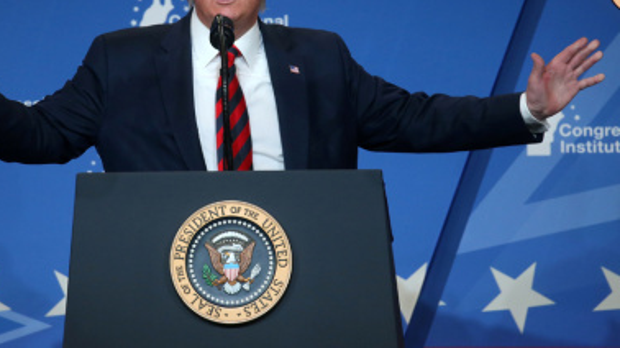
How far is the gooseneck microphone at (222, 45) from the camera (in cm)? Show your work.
Edge pixels: (221, 15), (221, 170)
Real size parallel to the image plane ≈ 33.1 cm
Size in pixels = 170 - 15 = 155 px
Focal length ≈ 4660 px
Depth = focal length * real size / size in pixels = 4660 * 33.1 / 155 = 995.1 cm
